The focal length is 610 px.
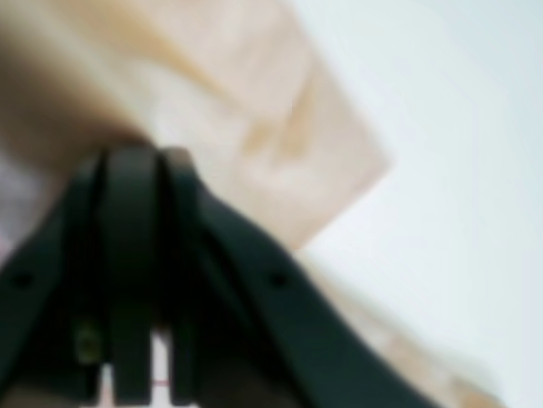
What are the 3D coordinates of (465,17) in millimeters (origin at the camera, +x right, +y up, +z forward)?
(58, 58, 207)

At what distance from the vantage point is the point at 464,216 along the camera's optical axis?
21.2 cm

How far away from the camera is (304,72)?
7.37 inches

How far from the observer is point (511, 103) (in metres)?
0.214

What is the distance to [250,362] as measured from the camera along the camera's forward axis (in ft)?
0.254

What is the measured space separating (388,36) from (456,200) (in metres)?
0.057

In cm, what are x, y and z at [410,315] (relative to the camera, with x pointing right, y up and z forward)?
(4.3, -3.6, 20.9)

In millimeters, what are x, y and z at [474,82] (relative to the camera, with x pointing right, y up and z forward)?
(62, 38, 209)

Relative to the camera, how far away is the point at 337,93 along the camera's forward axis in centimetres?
19.4

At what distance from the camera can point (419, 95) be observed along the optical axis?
8.04 inches

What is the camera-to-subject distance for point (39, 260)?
83 mm

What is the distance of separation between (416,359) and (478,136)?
0.075m

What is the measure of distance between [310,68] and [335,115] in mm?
16

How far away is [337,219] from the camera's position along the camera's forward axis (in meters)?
0.199

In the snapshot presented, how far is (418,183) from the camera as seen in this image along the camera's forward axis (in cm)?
20.6

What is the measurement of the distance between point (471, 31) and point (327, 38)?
0.154ft
